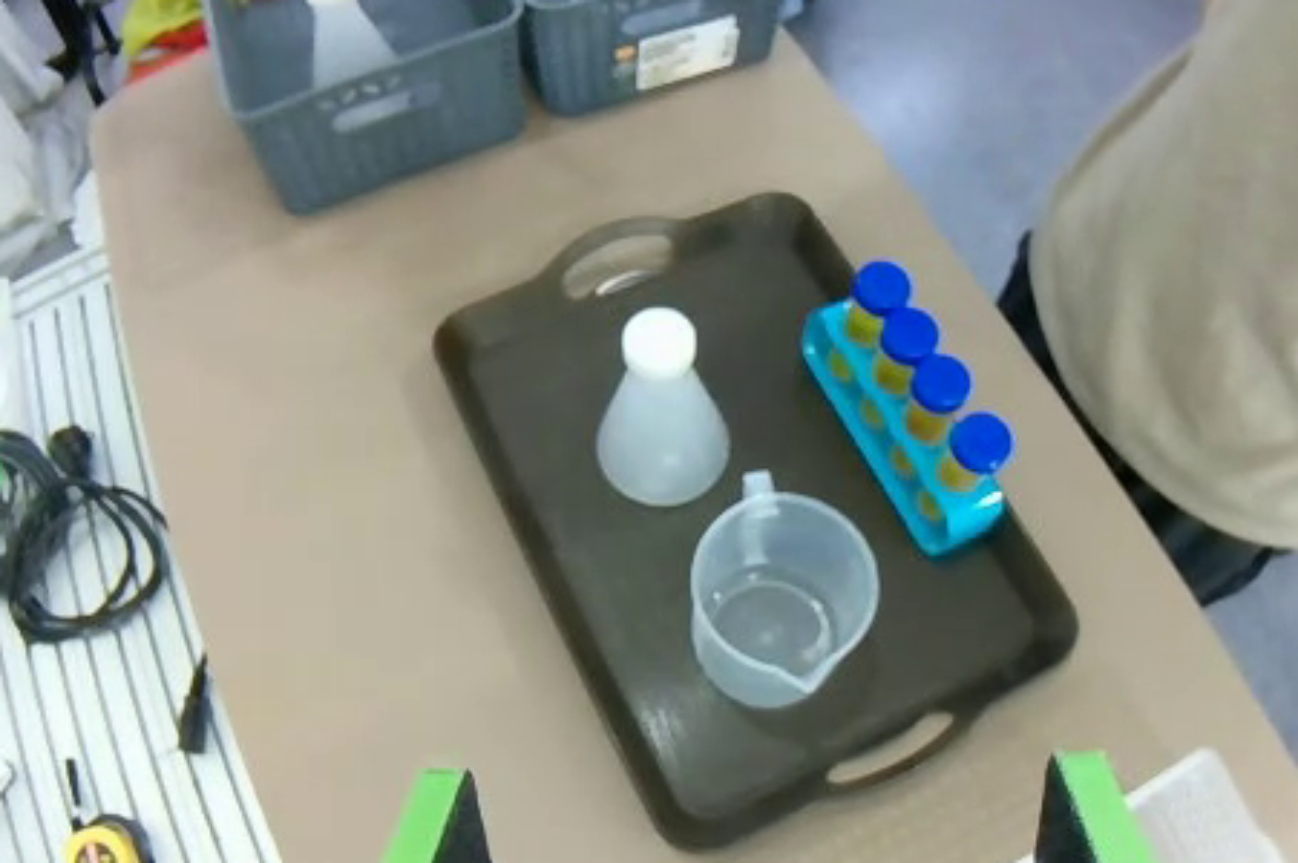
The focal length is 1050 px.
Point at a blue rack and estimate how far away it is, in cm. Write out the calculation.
Position in the image: (864, 404)
Edges: (829, 305), (972, 538)
Size in the image = sqrt((972 - 829)**2 + (538 - 305)**2) = 273 px
Real size ~ 17.6 cm
Depth = focal length * real size / size in the image = 1050 * 17.6 / 273 = 67.7 cm
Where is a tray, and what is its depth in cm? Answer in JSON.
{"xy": [979, 619], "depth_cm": 64.2}
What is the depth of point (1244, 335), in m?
0.597
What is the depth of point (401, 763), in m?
0.587
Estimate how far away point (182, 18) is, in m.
1.635
